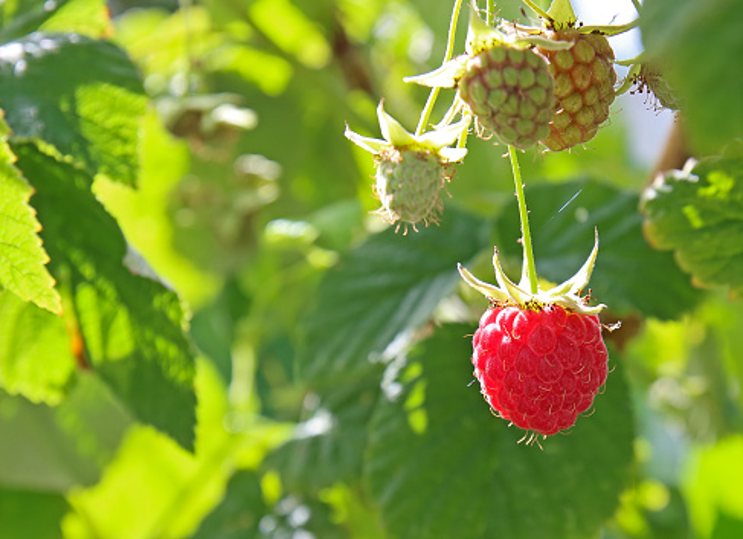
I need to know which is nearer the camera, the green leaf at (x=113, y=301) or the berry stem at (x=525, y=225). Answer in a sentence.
Between the berry stem at (x=525, y=225) and the green leaf at (x=113, y=301), the nearer to the camera turns out to be the berry stem.

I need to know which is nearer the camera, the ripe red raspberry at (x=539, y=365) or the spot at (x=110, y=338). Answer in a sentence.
Between the spot at (x=110, y=338) and the ripe red raspberry at (x=539, y=365), the nearer to the camera turns out to be the ripe red raspberry at (x=539, y=365).

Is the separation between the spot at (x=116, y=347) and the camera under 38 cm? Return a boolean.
True

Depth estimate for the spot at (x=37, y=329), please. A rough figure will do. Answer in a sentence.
Seen from the camera, the spot at (x=37, y=329) lies at a depth of 23 cm.

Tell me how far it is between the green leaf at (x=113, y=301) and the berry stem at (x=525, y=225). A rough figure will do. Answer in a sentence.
The distance from the green leaf at (x=113, y=301) to the berry stem at (x=525, y=225) is 8 cm.

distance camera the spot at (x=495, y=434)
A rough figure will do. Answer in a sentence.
The spot at (x=495, y=434) sits 24 cm from the camera.

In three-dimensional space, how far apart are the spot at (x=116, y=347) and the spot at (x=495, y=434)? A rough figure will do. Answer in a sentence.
The spot at (x=116, y=347) and the spot at (x=495, y=434) are 6 cm apart.

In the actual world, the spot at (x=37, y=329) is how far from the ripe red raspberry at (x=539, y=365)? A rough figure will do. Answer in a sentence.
Measured point to point, the spot at (x=37, y=329) and the ripe red raspberry at (x=539, y=365) are 9 cm apart.

